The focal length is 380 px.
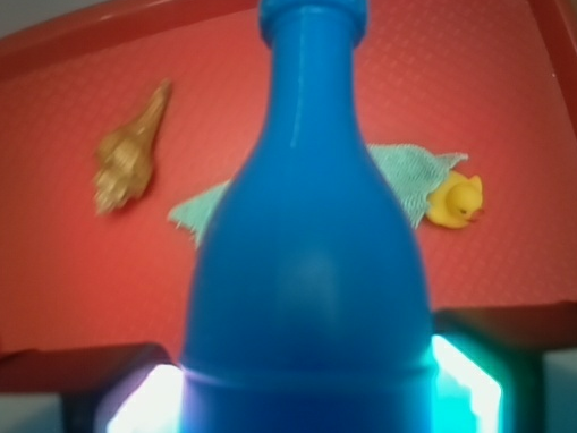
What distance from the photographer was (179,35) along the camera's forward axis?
231mm

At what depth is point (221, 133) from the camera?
227 millimetres

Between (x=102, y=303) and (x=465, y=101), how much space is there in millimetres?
253

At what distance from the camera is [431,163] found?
21.5 cm

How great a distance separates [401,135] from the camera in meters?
0.227

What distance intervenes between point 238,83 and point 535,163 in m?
0.191

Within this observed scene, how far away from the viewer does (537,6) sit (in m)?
0.229

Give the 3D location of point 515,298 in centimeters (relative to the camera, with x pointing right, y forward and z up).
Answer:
(13.9, 21.9, -5.0)

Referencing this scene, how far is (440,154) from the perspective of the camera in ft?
0.740

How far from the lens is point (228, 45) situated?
23.1 cm

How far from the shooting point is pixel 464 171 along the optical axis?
0.738ft

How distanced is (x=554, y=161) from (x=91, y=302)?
11.80 inches

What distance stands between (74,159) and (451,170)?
226mm

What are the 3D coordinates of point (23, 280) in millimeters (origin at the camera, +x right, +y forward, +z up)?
(-162, 222, -39)
